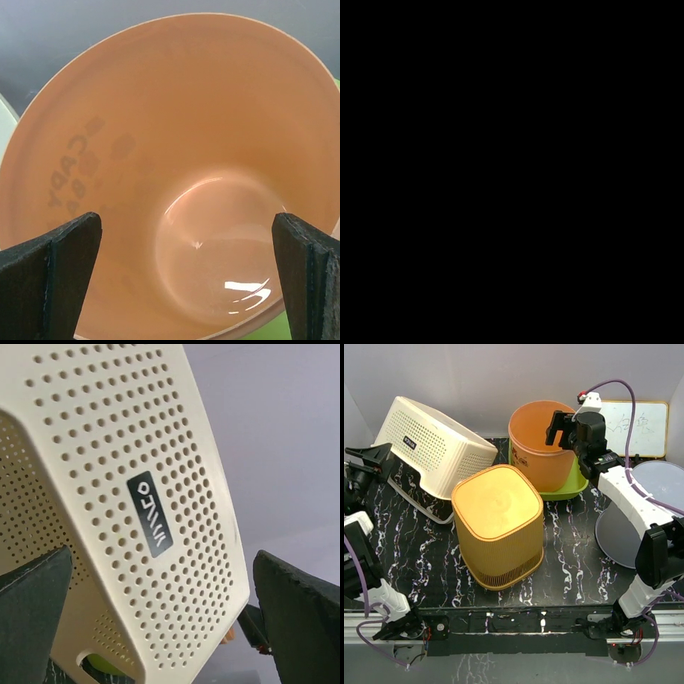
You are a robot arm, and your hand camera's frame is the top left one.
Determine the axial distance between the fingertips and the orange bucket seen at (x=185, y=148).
I'd say 0.199 meters.
